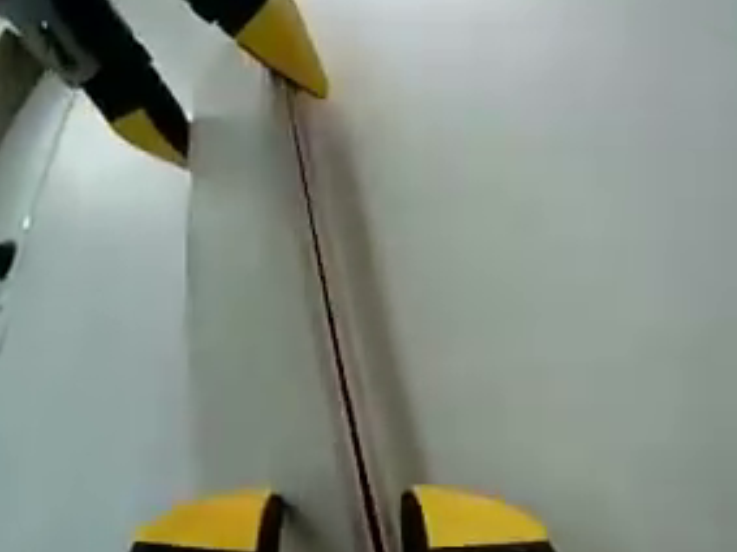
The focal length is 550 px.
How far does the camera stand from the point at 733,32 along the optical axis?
0.132 m

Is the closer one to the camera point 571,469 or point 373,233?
point 571,469

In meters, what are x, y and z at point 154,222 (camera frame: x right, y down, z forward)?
(-0.114, -0.027, 0.277)

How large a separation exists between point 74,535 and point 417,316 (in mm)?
206

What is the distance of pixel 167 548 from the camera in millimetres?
82

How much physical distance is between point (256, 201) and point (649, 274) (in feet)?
0.393

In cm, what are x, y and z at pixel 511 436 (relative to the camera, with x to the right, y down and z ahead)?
(3.6, 4.1, 13.4)

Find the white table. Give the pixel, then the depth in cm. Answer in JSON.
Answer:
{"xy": [694, 209], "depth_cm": 12.6}

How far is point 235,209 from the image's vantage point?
0.592 ft

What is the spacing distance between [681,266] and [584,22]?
9.6 cm

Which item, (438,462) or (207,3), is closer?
(438,462)

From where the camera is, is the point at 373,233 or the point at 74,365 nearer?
the point at 373,233

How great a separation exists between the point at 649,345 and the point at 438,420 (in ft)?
0.197

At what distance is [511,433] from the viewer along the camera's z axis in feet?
0.440

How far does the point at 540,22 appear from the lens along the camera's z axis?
0.583ft

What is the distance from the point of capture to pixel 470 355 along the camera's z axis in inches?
5.90

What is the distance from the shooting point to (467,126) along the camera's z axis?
0.180m

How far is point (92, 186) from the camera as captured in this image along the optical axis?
13.97 inches
